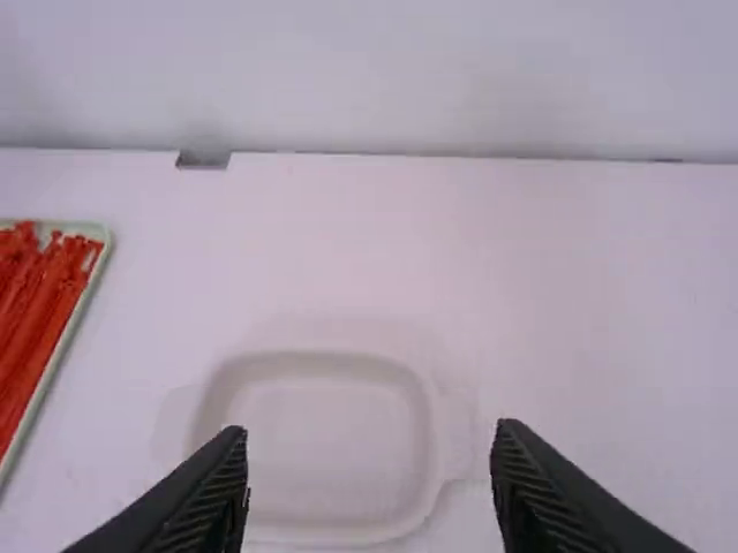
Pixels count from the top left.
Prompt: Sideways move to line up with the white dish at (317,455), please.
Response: Left 0.044 m.

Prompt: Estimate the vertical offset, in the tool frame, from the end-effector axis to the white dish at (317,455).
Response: Down 0.211 m.

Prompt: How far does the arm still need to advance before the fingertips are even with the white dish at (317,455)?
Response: 0.195 m.

